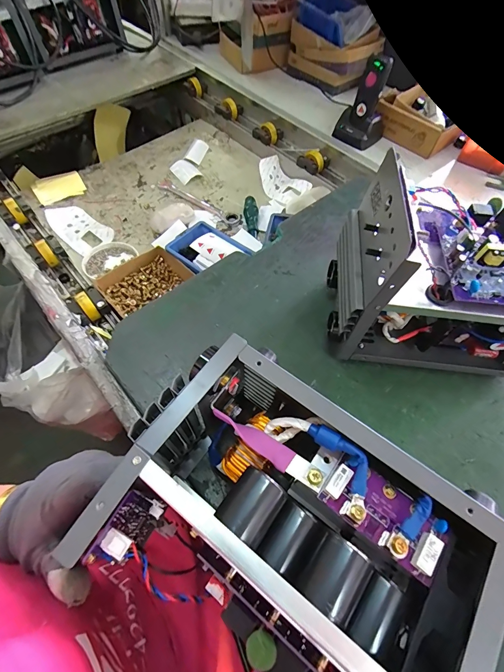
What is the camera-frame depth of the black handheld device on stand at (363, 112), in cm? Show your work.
Opposite edges: (391, 58), (349, 145)
Real size across the view: about 19.4 cm
Size in the image = sqrt((391 - 349)^2 + (145 - 58)^2) = 97 px
Focal length: about 320 px
Depth = focal length * real size / size in the image = 320 * 19.4 / 97 = 64.0 cm
